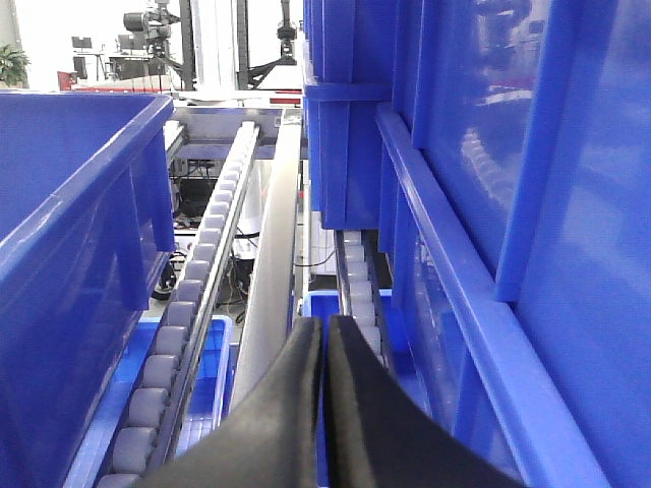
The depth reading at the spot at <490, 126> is 10 inches.
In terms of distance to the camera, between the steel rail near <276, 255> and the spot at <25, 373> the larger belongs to the steel rail near <276, 255>.
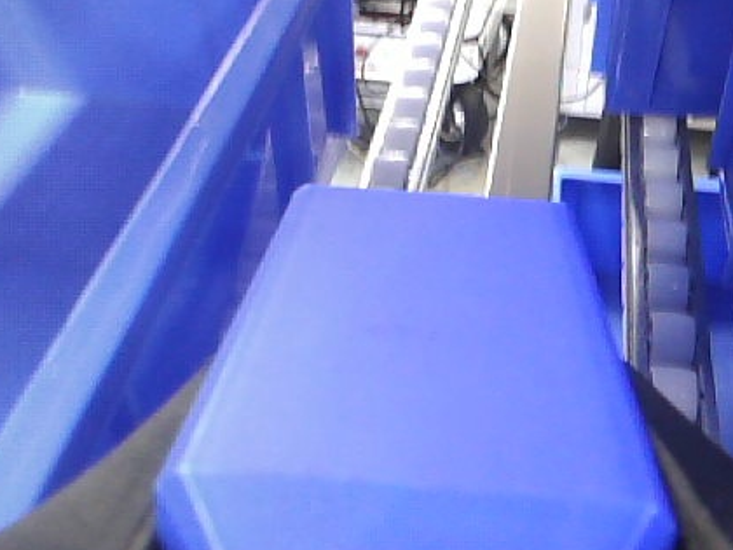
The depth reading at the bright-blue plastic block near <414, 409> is 3 inches.
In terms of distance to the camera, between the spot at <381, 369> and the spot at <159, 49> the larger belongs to the spot at <159, 49>.
